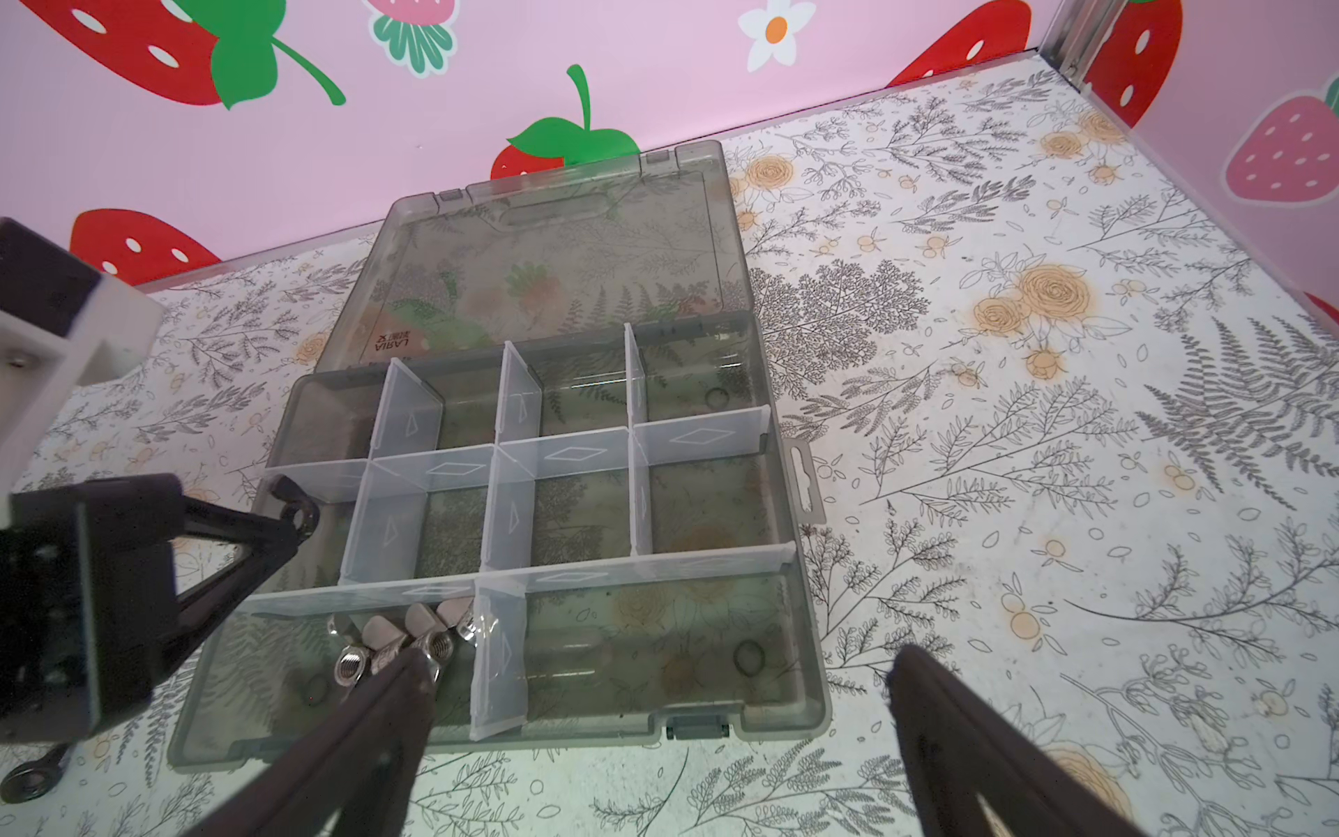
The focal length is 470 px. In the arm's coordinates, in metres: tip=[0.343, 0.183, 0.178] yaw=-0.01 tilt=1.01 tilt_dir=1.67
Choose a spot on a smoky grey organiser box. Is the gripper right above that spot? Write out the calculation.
Smoky grey organiser box: pixel (811, 653)
Where the gripper would land: (713, 692)
Error right in the image ≈ 0.046 m
Error up in the image ≈ 0.012 m
Image right, in the arm's axes = (cos(yaw), sin(yaw)) = (cos(-0.01), sin(-0.01)) = (1.000, -0.010)
Image up, in the arm's axes = (-sin(yaw), cos(yaw)) = (0.010, 1.000)
Move = error right * image right + error up * image up = 0.046 * (1.000, -0.010) + 0.012 * (0.010, 1.000) = (0.046, 0.012) m
New position = tip + move = (0.343, 0.183) + (0.046, 0.012) = (0.389, 0.195) m
Distance to move = sqrt(0.046^2 + 0.012^2) = 0.048 m
Lined up (within 0.02 m)? 0.048 >= 0.02, so no
